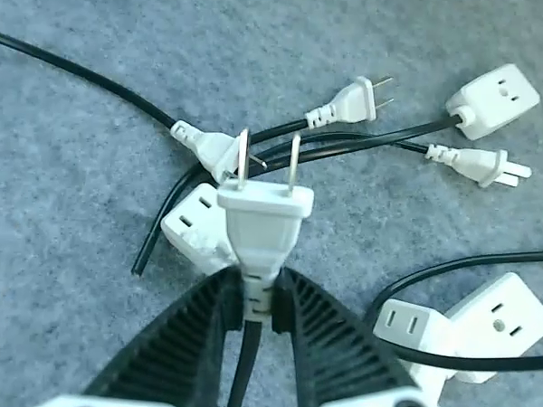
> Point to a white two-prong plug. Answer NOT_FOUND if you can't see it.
264,213
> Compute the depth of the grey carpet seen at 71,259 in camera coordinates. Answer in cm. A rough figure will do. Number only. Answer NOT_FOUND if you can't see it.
18
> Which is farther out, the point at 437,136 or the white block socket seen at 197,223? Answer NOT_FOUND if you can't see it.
point at 437,136
